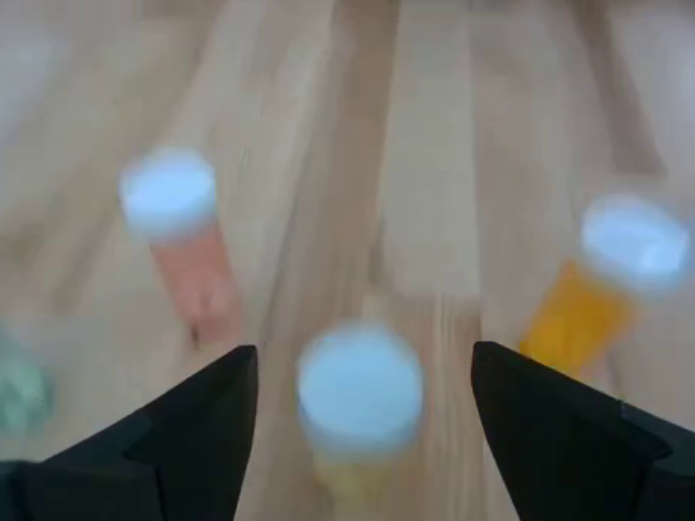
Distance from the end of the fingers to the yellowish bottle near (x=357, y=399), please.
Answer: about 1.1 centimeters
